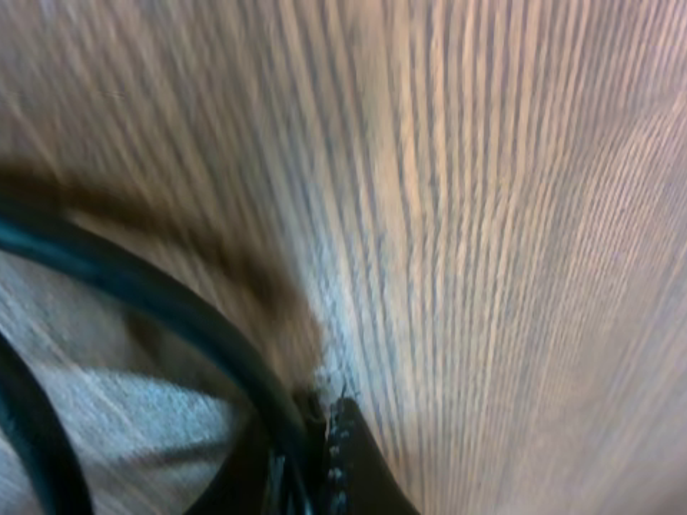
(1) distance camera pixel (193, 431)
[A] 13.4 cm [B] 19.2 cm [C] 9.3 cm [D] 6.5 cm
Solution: C
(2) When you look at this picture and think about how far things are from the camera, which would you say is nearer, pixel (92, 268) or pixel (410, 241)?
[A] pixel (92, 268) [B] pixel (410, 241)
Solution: A
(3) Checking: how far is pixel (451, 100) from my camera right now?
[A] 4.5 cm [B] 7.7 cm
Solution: B
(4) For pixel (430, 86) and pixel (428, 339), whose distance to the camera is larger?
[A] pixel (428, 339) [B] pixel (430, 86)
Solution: A
